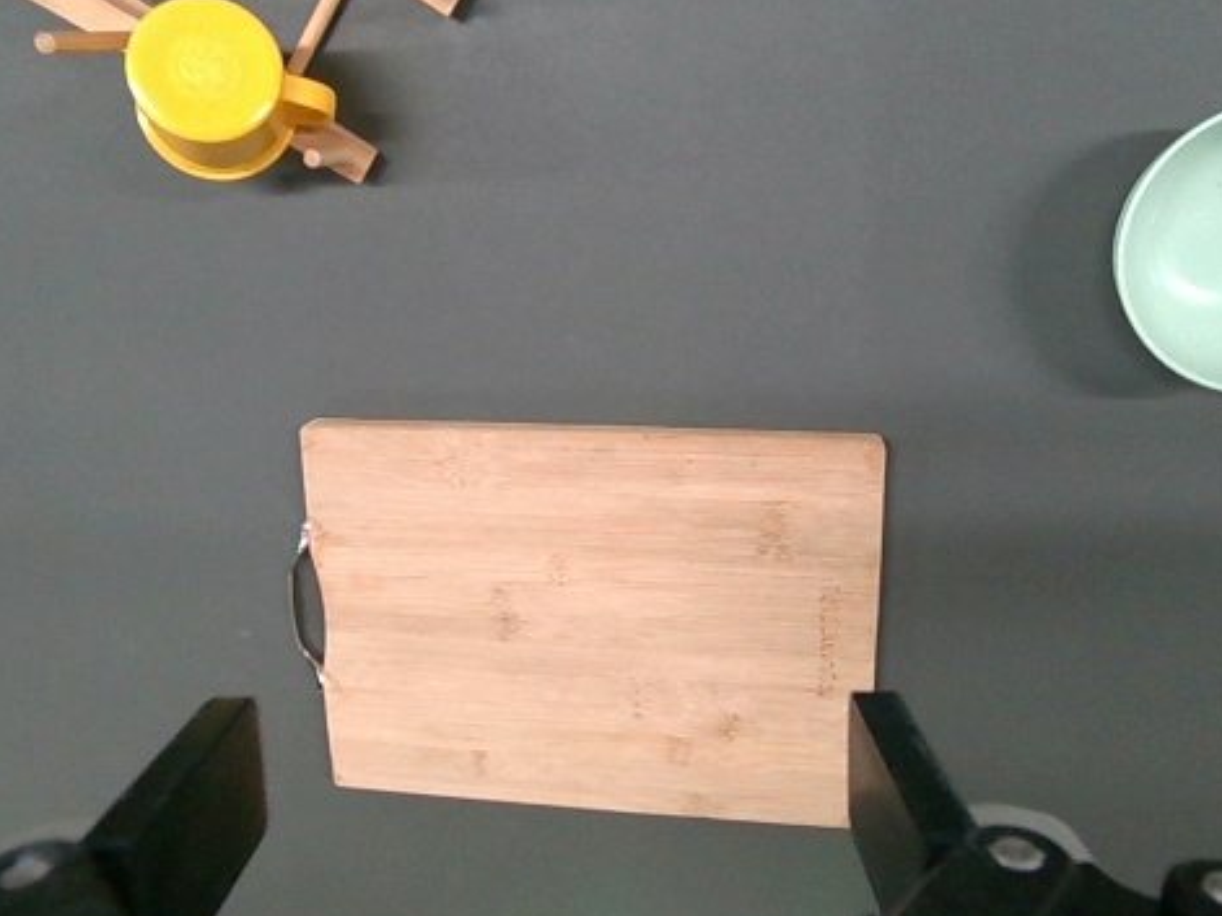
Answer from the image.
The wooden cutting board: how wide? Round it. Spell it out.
thirty-two centimetres
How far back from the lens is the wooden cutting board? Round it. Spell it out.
fifty-eight centimetres
